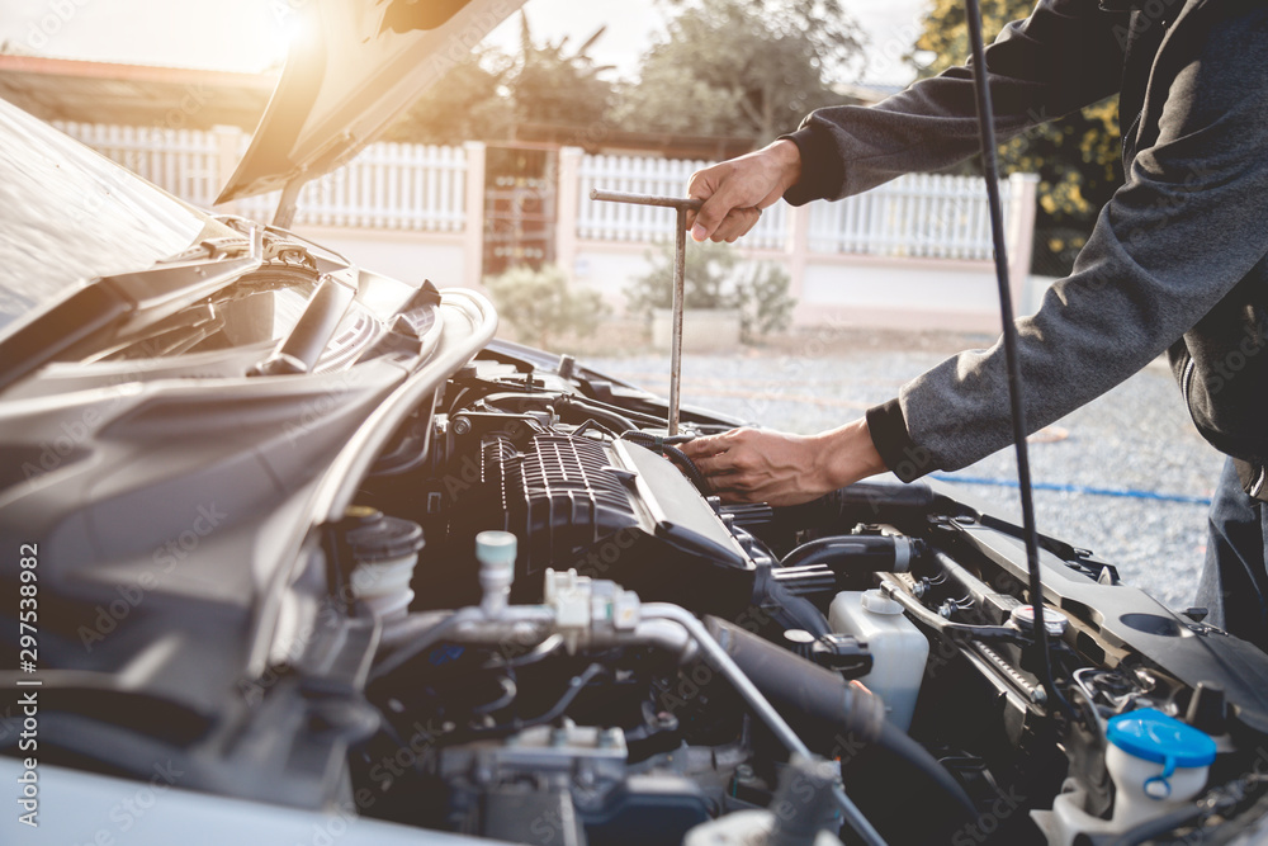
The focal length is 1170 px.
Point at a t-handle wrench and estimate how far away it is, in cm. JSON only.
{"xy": [676, 279], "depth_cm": 137.9}
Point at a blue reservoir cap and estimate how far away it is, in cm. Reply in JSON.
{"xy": [1160, 740], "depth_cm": 91.0}
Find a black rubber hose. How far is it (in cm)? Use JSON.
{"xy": [829, 703], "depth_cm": 95.9}
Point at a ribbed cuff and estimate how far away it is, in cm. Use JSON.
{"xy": [815, 166], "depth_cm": 145.7}
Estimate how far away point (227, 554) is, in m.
0.805
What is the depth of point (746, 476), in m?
1.304
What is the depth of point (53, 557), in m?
0.784
